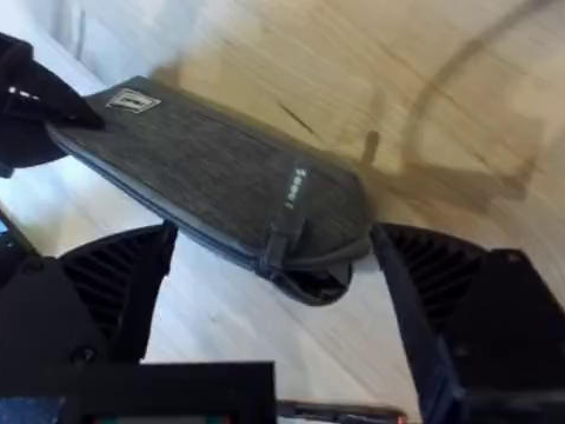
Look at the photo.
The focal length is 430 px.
Query: hey which is further back, the point at column 325, row 388 or the point at column 304, row 110
Answer in a sentence.
Result: The point at column 325, row 388 is the more distant one.
Query: What margin of depth does the point at column 211, row 67 have over the point at column 283, row 20? Answer in a sentence.
Result: It's 1.6 inches farther away.
Query: Is the bag at column 218, row 177 in excess of 4.9 inches from the lens?
Result: Yep.
Query: how far is the bag at column 218, row 177 from the point at column 325, row 388 in real life
Answer in a sentence.
Result: The distance is about 8.1 inches.
Query: Distance of the point at column 220, row 100 from the lens? Tell me briefly.
Result: Roughly 12.2 inches.
Query: What's the range from the camera to the point at column 160, row 179? Tell me briefly.
Result: About 9.3 inches.
Query: Camera-to-point at column 300, row 80 range? Tell me briefly.
Result: Close to 10.6 inches.
